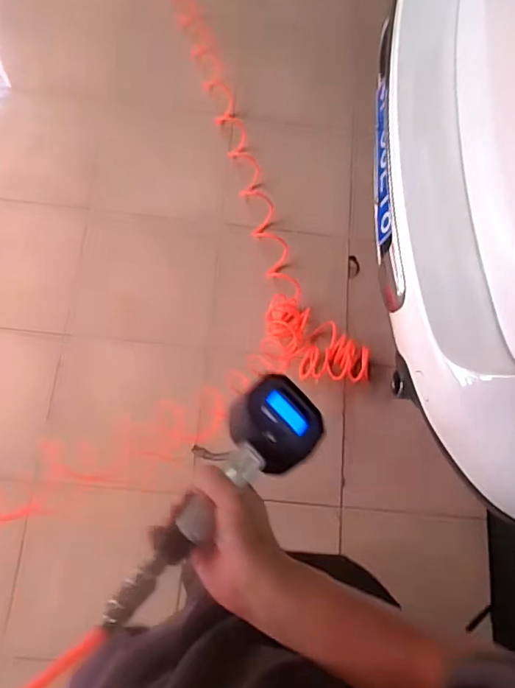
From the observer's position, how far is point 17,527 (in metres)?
1.345

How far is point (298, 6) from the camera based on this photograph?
1.745 m

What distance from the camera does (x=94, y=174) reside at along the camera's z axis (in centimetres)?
159.1

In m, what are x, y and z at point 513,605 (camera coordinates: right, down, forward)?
(0.652, 0.666, 1.346)

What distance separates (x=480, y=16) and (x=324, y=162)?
2.398 feet

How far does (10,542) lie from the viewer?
133.2cm

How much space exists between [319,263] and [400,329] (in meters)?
0.596

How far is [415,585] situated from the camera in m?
1.281

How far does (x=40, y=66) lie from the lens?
6.240 ft

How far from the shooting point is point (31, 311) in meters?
1.473

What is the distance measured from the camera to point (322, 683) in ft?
1.356

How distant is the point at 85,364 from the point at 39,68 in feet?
3.851

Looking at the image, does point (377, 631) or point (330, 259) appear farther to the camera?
point (330, 259)

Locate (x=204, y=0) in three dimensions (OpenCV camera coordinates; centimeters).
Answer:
(-17.9, -117.1, 180.4)

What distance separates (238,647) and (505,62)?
1.028 metres

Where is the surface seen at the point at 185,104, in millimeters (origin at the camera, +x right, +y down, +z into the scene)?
(-228, -762, 1683)

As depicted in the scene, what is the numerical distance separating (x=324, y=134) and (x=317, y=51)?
27.9 centimetres

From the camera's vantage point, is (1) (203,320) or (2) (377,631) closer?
(2) (377,631)

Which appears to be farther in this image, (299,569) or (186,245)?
(186,245)

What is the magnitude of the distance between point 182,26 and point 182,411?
1320 mm

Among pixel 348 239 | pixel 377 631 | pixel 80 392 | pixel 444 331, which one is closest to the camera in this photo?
pixel 377 631

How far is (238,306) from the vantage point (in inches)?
58.61

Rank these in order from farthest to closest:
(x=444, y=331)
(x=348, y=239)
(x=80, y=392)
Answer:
(x=348, y=239), (x=80, y=392), (x=444, y=331)
